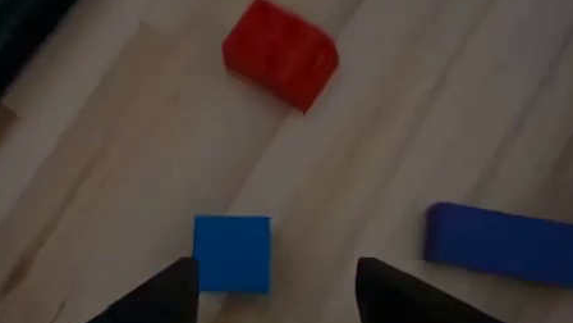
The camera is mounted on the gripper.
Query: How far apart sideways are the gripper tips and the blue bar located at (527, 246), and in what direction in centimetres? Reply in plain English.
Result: The off-center distance of the blue bar located at (527, 246) from the gripper centerline is 10 centimetres right.
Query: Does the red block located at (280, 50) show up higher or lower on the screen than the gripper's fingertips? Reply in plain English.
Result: The red block located at (280, 50) is higher in the shot.
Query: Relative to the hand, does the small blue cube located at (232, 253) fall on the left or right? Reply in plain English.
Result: Relative to the end effector, the small blue cube located at (232, 253) falls on the left.
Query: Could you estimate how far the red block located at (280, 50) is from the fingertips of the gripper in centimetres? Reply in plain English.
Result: Distance from the fingertips to the red block located at (280, 50): 11 centimetres.
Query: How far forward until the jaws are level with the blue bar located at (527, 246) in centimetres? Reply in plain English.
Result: The gripper's remaining advance to be level with the blue bar located at (527, 246) is 5 centimetres.
